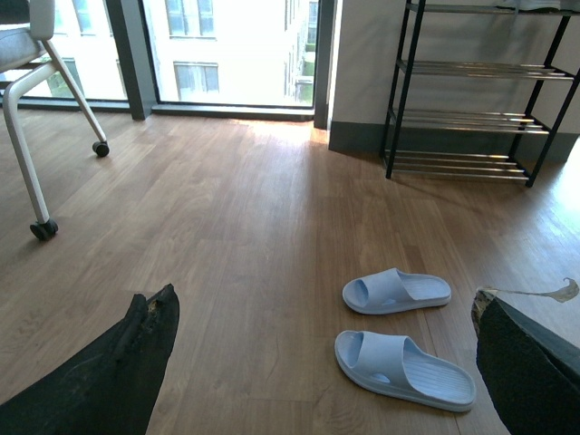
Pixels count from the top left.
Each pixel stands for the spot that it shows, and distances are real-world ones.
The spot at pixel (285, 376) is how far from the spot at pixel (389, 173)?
Looks like 84.7 centimetres.
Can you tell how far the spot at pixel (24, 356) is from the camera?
Approximately 63.5 centimetres.
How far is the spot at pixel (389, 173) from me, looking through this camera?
125.7 centimetres.
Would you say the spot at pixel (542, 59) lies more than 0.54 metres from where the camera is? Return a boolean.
true
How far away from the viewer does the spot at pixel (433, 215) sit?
106.7 centimetres, roughly.
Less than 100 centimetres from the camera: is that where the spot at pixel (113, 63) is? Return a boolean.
false
